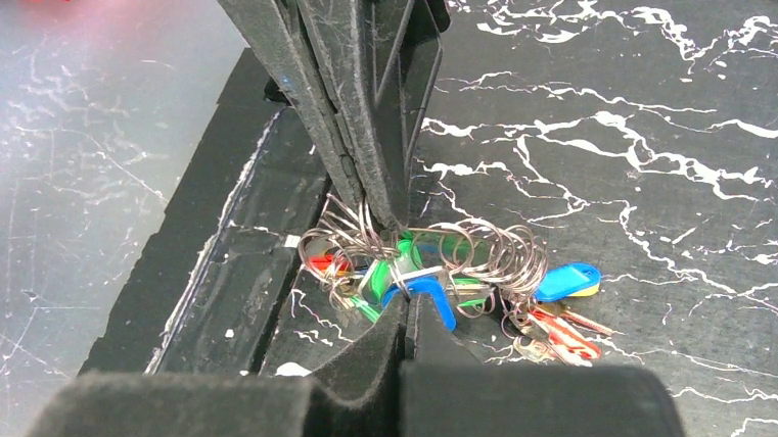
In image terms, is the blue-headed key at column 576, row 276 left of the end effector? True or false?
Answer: false
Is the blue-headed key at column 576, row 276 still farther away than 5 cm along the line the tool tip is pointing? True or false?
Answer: true
